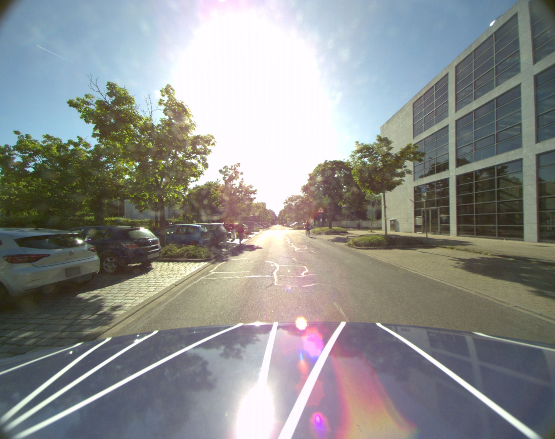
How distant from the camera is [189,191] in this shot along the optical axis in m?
34.5

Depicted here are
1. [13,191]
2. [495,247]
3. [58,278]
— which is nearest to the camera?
[58,278]

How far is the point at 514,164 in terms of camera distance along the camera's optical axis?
13219 mm

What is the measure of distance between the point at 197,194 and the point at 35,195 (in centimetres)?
1871

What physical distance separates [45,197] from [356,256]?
4149 cm

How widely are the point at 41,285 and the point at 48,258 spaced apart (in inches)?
21.4

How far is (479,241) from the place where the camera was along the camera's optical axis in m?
13.9

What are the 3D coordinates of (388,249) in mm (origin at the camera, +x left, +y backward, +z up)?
(-6187, -11231, -1663)

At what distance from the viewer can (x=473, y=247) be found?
11.2 metres

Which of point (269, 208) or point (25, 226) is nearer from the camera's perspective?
point (25, 226)

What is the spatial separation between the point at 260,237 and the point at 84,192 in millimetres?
14622

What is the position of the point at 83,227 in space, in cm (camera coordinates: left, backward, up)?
(1331, -1354, -55)

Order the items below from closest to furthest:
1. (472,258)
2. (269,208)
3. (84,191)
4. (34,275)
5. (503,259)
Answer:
(34,275), (503,259), (472,258), (84,191), (269,208)

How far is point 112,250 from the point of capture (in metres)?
5.83

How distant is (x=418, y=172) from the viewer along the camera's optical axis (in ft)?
72.2

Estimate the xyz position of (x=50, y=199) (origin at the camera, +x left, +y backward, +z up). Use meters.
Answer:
(30.26, -26.41, 2.60)

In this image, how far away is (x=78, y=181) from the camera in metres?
15.1

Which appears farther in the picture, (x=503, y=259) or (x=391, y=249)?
(x=391, y=249)

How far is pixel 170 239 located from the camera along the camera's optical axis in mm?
10119

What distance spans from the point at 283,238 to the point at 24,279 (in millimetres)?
17165

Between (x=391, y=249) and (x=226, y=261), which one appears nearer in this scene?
(x=226, y=261)

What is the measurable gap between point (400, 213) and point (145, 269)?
88.9ft

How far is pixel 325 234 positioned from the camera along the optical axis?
2428 cm
